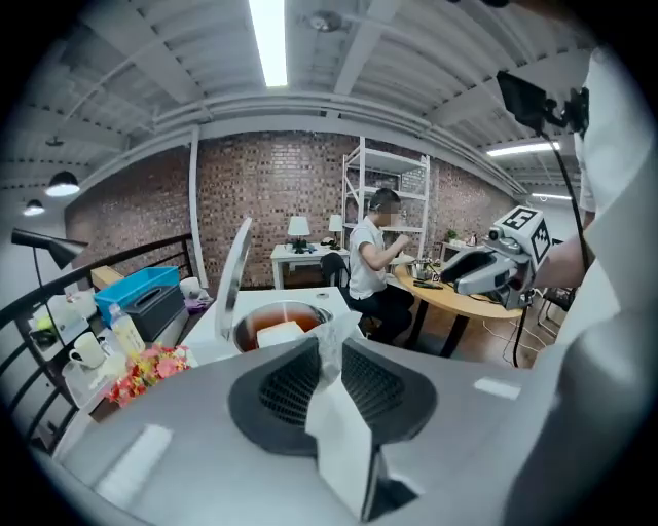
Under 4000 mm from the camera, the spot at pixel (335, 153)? Yes.
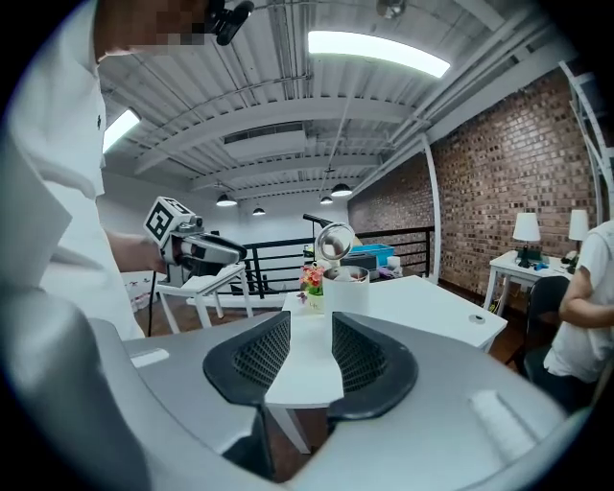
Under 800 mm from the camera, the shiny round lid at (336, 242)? Yes.
